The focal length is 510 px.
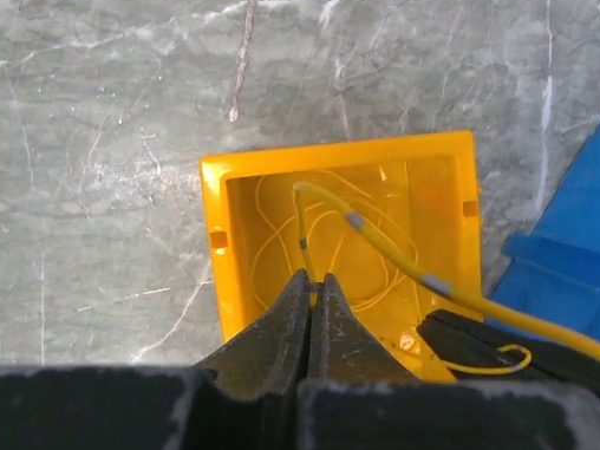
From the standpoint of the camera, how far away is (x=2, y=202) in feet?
0.929

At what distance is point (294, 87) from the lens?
0.287 meters

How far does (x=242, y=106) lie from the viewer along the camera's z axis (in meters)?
0.286

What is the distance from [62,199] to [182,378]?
278 millimetres

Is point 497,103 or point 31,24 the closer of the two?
point 31,24

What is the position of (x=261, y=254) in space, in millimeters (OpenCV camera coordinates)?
(-21, 17, 295)

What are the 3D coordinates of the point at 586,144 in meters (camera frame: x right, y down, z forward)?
(0.178, -0.050, 0.302)

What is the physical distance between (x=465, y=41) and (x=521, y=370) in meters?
0.196

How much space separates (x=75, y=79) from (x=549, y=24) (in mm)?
273

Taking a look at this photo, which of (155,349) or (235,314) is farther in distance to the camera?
(155,349)

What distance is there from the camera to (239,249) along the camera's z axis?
0.238 meters

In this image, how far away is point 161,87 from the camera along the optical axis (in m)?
0.282

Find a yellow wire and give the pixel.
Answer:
(360, 229)

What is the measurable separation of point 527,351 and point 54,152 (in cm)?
25.2

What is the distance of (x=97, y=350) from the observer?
0.976 ft

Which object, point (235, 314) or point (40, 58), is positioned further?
point (40, 58)

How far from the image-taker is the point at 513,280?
0.293 metres

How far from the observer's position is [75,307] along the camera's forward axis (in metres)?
0.293
